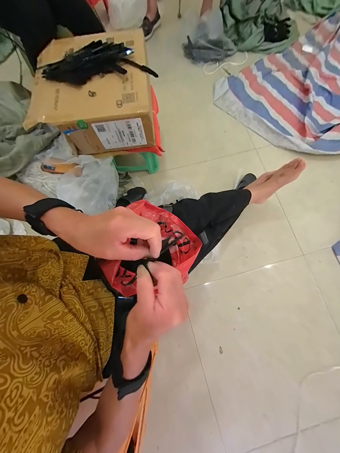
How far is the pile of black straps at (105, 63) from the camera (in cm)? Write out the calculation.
Opposite edges: (42, 76), (145, 65)
True span ~ 33.6 cm
Span in pixels = sqrt((145 - 42)**2 + (76 - 65)**2) = 104 px
Focal length ~ 150 px
Distance from the camera = focal length * true span / span in pixels = 150 * 33.6 / 104 = 48.5 cm
